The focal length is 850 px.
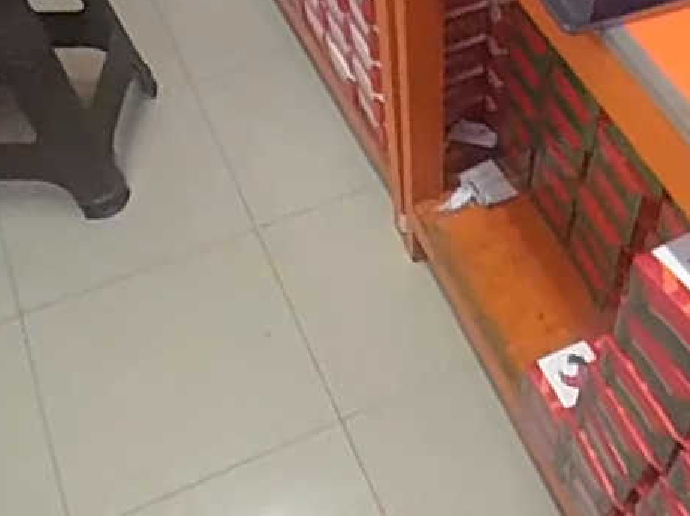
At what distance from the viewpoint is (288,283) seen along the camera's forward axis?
4.708ft

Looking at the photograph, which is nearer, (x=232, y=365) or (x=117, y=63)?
(x=232, y=365)

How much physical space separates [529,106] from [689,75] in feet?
1.95

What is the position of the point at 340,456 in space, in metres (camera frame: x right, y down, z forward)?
(-0.003, 0.289, 1.239)

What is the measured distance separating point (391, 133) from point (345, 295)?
28.6 centimetres

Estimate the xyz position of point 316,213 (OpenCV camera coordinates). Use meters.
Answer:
(-0.045, -0.079, 1.506)

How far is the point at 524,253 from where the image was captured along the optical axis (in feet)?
4.01

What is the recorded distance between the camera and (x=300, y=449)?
126.3cm

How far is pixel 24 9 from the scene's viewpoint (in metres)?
1.36

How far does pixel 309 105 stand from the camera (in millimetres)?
1695

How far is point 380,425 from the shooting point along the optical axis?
126.1cm

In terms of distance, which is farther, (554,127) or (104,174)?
(104,174)

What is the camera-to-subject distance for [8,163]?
5.064ft

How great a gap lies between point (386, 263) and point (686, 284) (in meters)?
0.86

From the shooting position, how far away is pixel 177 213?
1535 mm

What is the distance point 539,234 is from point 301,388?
1.433ft

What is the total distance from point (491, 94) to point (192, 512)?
2.494ft

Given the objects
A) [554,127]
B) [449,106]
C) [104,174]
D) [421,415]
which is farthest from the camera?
[104,174]

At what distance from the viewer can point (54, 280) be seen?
58.69 inches

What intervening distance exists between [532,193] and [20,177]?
883mm

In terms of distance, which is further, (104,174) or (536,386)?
(104,174)

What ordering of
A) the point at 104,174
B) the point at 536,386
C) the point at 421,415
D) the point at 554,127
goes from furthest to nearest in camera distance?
1. the point at 104,174
2. the point at 421,415
3. the point at 554,127
4. the point at 536,386

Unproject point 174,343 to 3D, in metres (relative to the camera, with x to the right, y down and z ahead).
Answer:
(-0.269, 0.138, 1.412)
